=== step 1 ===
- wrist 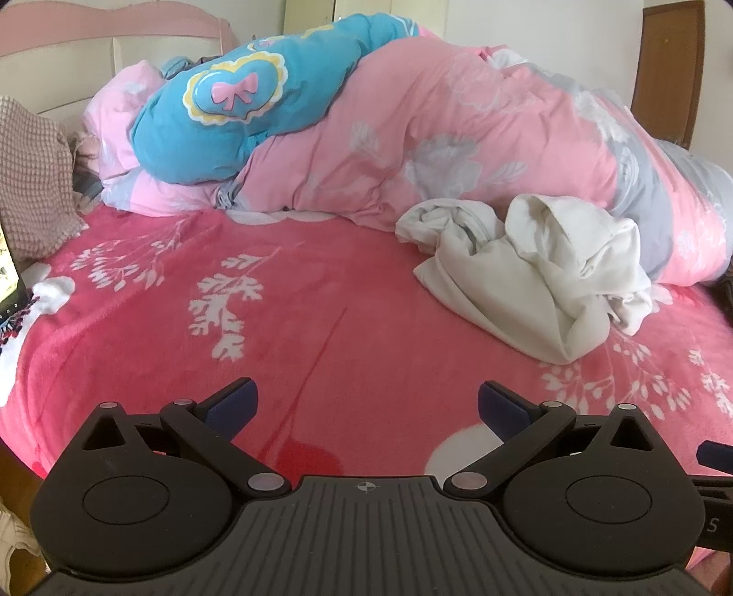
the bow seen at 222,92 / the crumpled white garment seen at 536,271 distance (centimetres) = 41
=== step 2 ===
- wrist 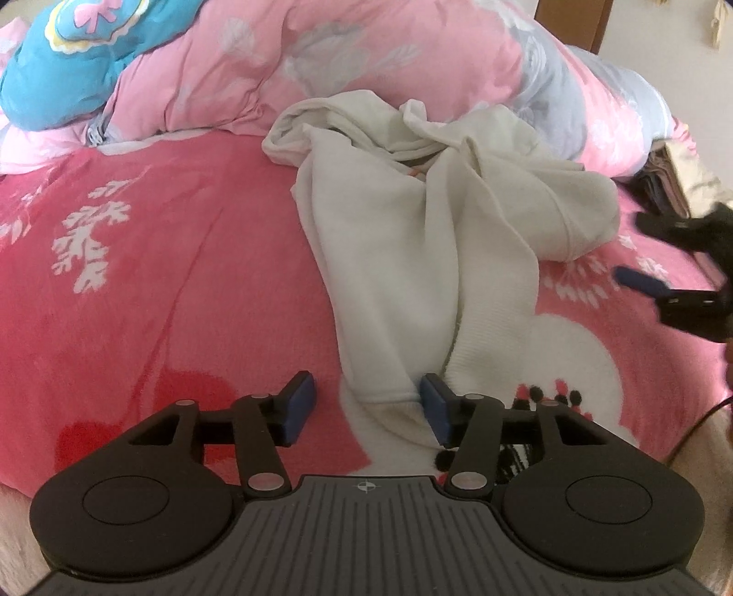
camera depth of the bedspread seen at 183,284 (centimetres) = 19
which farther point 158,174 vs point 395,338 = point 158,174
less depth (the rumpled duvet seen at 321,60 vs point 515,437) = point 515,437
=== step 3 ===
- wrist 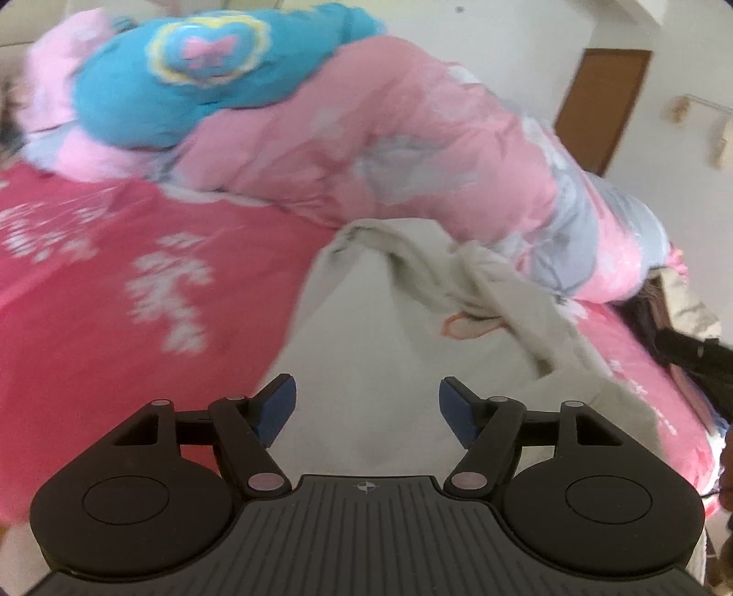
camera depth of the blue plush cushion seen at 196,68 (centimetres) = 27
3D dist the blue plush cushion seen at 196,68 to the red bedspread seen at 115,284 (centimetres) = 24
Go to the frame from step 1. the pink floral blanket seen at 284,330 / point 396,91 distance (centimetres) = 30
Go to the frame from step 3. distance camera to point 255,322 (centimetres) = 25
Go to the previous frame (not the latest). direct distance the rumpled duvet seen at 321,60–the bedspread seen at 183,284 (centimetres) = 31
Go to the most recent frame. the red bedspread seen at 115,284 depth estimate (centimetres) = 22
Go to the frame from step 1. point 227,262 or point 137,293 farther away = point 227,262
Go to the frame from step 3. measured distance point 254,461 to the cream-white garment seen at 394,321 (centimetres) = 22
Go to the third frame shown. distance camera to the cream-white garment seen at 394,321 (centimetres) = 28
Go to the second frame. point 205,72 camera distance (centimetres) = 30
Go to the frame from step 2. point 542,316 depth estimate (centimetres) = 22
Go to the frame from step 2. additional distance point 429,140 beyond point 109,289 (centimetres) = 11
